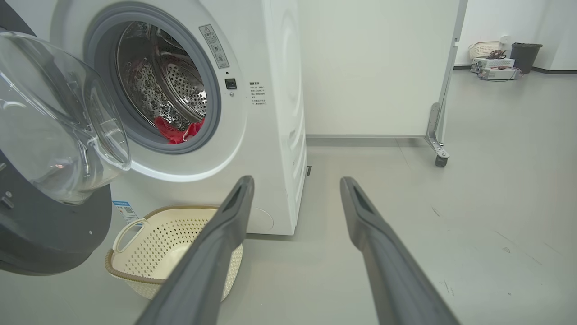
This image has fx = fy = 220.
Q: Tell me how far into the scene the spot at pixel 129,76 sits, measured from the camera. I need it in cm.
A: About 58.8cm.
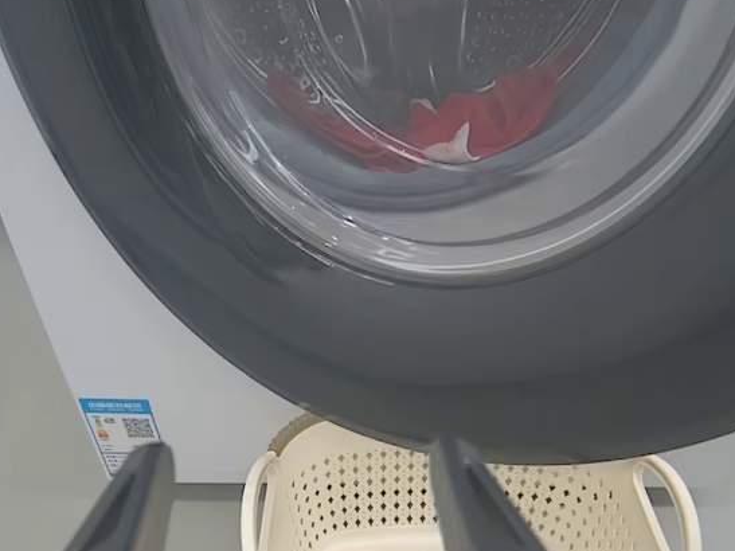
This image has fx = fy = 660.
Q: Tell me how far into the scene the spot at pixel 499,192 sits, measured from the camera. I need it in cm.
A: About 48.4cm.
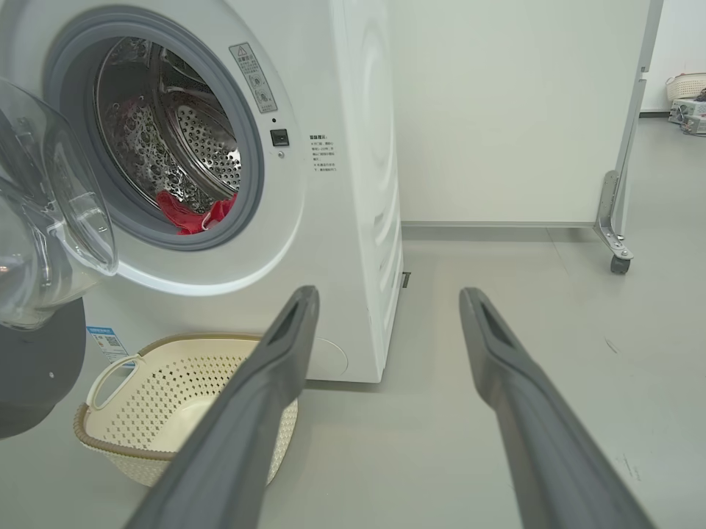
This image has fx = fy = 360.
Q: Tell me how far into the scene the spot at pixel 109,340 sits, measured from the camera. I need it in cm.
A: About 73.5cm.
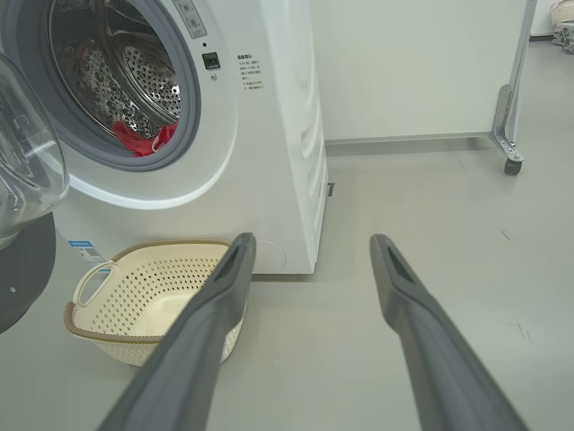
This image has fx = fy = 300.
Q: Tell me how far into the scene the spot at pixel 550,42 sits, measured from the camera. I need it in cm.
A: About 242.1cm.
